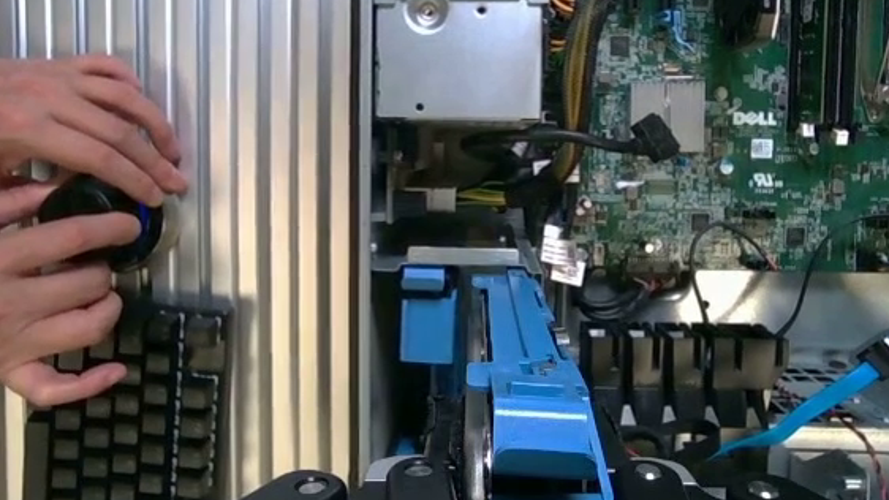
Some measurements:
### If the hand sits mid-frame, which side of it, right or left, has more room to spare because of the black knob?
right

### To drag the black knob away from the centre of the photo, which way should it be pulled, left or right?
left

### If you rotated this photo by 180 degrees, would the blue bracket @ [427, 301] be the lower of the two, compared with the black knob?
no

